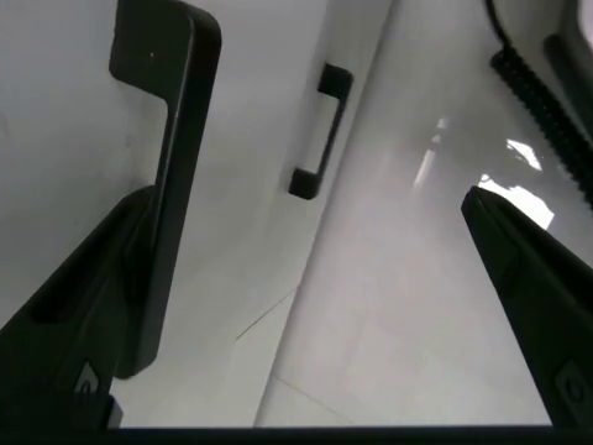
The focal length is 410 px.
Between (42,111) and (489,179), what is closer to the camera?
(42,111)

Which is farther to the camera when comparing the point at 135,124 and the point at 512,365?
the point at 512,365

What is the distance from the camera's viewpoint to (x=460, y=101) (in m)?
0.439

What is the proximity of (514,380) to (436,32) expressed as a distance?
0.400 m

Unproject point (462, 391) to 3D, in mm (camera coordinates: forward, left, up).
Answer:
(495, -203, -206)

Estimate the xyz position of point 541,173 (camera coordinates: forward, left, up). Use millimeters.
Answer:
(422, -252, 50)

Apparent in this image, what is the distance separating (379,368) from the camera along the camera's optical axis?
53.3 cm

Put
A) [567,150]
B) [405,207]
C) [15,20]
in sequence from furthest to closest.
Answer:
[405,207]
[567,150]
[15,20]

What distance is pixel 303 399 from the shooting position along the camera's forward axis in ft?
1.939

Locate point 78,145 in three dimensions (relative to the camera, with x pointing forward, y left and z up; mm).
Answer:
(113, 61, 22)

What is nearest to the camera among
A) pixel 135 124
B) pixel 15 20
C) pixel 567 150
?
pixel 15 20

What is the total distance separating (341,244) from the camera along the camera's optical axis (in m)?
0.517

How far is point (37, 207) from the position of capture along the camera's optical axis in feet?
0.359

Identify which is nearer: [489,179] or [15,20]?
[15,20]

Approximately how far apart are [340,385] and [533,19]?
480 mm

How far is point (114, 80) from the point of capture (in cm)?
11.4

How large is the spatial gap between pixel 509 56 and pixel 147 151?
15.37 inches

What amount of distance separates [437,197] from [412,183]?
0.033 m

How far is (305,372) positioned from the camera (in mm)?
581

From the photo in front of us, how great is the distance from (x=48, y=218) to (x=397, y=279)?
44.0 cm

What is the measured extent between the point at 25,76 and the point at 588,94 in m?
0.310

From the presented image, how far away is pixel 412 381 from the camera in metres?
0.519

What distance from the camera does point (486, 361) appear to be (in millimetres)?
478
